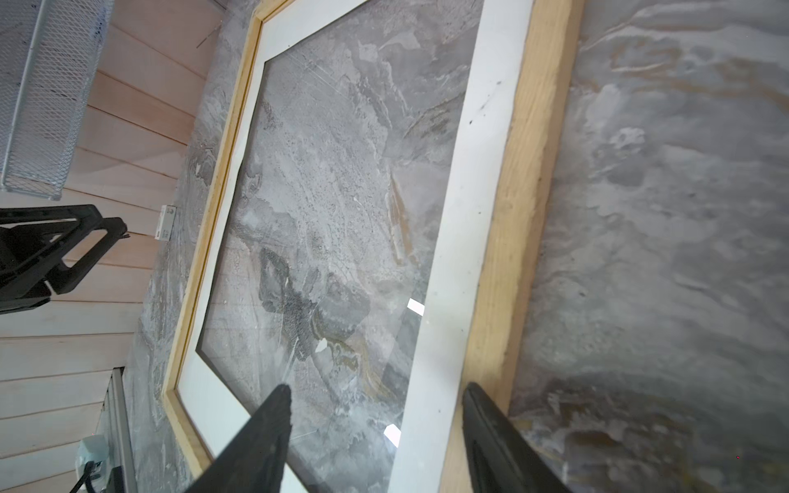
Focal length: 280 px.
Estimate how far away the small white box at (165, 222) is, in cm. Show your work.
True size: about 5.8 cm
Endpoints: (162, 240), (169, 205)
Size in the image = sqrt((169 - 162)^2 + (240 - 205)^2) = 36 px
Distance from the camera = focal length * true size / size in the image = 280 * 5.8 / 36 = 45.1 cm
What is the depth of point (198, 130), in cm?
46.2
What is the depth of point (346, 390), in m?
0.162
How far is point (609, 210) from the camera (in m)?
0.099
